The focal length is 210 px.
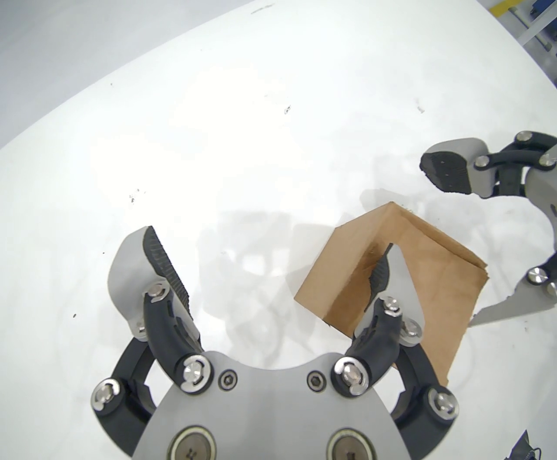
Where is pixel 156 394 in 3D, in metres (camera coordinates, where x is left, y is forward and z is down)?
(0.094, 0.164, 0.131)

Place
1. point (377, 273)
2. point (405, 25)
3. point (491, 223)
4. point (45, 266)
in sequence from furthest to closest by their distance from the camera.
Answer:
point (405, 25) > point (491, 223) > point (45, 266) > point (377, 273)

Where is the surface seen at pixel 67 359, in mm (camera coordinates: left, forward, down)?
(172, 161, 105)

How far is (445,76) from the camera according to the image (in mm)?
245

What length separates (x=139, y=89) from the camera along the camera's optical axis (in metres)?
0.204

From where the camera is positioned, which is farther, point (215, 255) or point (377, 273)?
point (215, 255)

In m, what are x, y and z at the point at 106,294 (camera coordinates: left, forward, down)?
(0.141, 0.173, 0.051)

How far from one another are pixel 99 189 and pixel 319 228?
20.8 centimetres

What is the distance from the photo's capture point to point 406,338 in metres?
0.075

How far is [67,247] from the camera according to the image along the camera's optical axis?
175 millimetres

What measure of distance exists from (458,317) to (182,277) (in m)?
0.198

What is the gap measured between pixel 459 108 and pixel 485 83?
0.080 metres

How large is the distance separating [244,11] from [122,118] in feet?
0.637

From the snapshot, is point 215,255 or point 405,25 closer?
point 215,255

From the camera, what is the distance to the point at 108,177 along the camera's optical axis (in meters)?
0.188

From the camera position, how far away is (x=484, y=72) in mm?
255

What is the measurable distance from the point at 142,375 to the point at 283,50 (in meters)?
0.310

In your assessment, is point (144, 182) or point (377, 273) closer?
point (377, 273)

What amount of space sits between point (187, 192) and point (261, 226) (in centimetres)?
7.6

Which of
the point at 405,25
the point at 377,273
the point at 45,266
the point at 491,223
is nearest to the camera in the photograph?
the point at 377,273

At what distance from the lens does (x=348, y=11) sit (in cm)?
24.6

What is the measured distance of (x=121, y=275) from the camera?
0.258 feet

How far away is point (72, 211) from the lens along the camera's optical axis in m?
0.180
